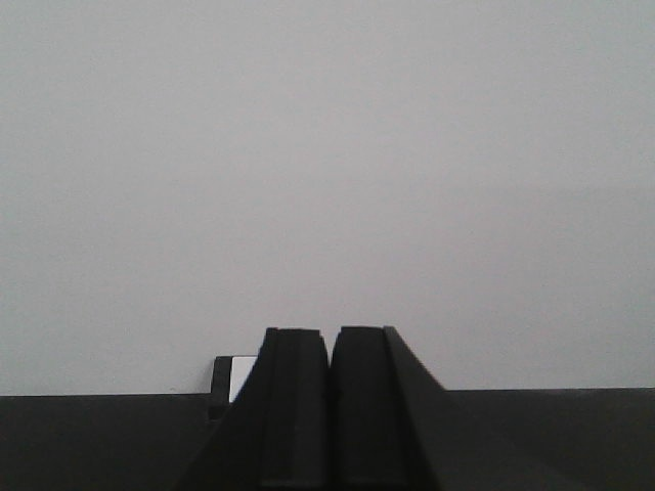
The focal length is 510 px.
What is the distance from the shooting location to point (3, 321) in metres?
0.855

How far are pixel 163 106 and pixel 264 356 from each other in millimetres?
800

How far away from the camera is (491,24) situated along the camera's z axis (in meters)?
0.857

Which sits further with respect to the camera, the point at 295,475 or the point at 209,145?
the point at 209,145

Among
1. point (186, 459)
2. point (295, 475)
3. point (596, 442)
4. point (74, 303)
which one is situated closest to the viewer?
point (295, 475)

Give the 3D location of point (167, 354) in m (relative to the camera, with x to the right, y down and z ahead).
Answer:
(-0.282, 0.219, 0.898)

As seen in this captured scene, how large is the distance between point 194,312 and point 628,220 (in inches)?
31.77

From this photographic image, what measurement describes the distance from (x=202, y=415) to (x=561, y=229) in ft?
2.316

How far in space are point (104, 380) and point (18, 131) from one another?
0.440 meters

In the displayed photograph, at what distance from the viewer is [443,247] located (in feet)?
3.002

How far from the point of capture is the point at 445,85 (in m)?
0.866

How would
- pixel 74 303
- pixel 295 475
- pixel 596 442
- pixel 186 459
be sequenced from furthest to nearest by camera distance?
1. pixel 74 303
2. pixel 596 442
3. pixel 186 459
4. pixel 295 475

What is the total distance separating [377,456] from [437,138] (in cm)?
84.9

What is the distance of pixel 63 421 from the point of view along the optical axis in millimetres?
788

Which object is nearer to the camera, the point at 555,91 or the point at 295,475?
the point at 295,475

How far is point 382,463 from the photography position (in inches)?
2.95

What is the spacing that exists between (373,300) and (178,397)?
0.377m

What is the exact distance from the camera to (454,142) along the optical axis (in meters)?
0.885

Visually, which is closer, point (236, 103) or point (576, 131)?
point (236, 103)

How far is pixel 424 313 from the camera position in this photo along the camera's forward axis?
36.75 inches

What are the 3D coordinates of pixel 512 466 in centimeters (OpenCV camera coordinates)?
(2.5, 3.2, 6.8)

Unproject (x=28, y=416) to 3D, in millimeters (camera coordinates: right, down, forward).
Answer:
(-468, 291, 797)

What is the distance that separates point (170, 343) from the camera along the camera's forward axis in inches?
35.21
